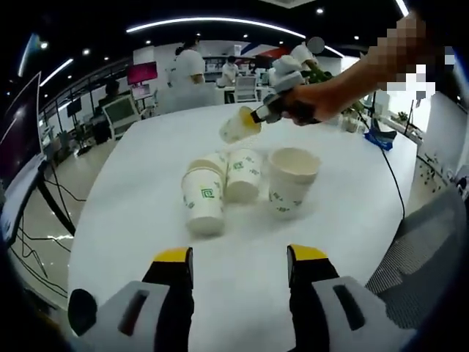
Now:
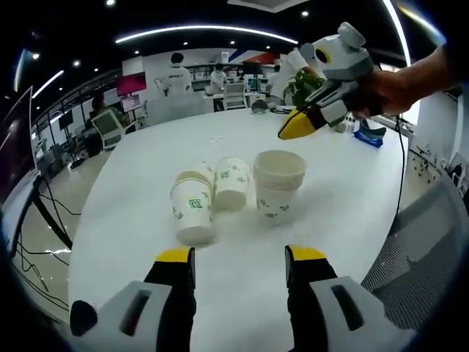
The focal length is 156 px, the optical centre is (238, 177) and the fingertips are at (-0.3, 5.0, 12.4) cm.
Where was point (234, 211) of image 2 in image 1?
[246, 203]
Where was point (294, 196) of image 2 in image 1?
[307, 191]
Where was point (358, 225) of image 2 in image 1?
[365, 226]
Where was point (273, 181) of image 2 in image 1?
[286, 176]
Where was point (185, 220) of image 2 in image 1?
[196, 209]
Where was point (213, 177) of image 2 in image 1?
[226, 167]
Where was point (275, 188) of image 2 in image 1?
[288, 182]
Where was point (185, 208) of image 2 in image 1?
[197, 198]
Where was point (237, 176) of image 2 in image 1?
[250, 168]
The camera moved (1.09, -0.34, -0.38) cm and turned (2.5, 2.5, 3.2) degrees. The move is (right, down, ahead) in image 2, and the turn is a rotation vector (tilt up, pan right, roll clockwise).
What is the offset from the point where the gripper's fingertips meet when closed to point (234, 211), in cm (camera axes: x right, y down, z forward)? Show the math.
Match in image 1: (246, 203)
Lens distortion: small
Corrected for the turn = (246, 203) rotated by (-2.5, -2.5, -3.2) degrees = (241, 210)
Disparity in x = 241 − 234 = 7 px, too small to triangulate
Depth ≈ 27.7 cm
Right of the camera ≈ -0.6 cm
Down from the camera ≈ 6.2 cm
Offset = (right, down, depth) − fingertips = (-0.6, 6.2, 27.7) − (-0.3, 5.0, 12.4) = (-0.3, 1.2, 15.3) cm
Between the fingers? no
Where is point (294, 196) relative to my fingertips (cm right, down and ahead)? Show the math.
Match in image 1: (307, 191)
Lens distortion: small
Corrected for the turn = (307, 191) rotated by (-2.5, -2.5, -3.2) degrees = (300, 194)
Disparity in x = 300 − 294 = 6 px, too small to triangulate
Depth ≈ 21.0 cm
Right of the camera ≈ 7.9 cm
Down from the camera ≈ 2.7 cm
Offset = (right, down, depth) − fingertips = (7.9, 2.7, 21.0) − (-0.3, 5.0, 12.4) = (8.2, -2.3, 8.6) cm
Between the fingers? no
